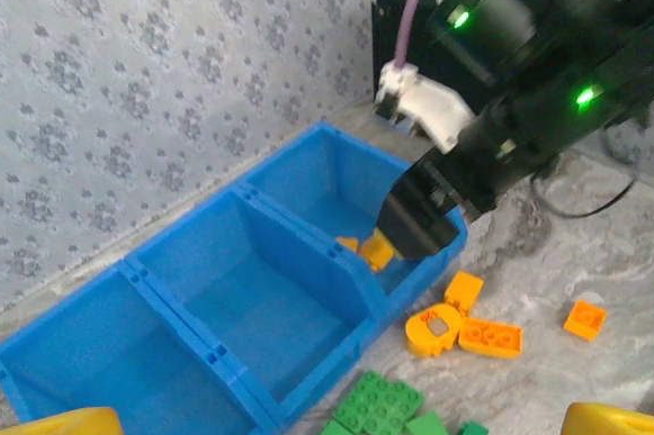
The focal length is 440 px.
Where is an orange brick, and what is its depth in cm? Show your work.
Location: (585, 320)
Opposite edges: (578, 335), (593, 305)
Size in pixels = √((593 - 578)² + (335 - 305)²) = 34 px
Actual size ≈ 3.7 cm
Distance from the camera = focal length · actual size / size in pixels = 440 · 3.7 / 34 = 47.9 cm
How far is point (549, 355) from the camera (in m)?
0.47
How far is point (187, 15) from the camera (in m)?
0.56
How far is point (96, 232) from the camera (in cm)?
63.6
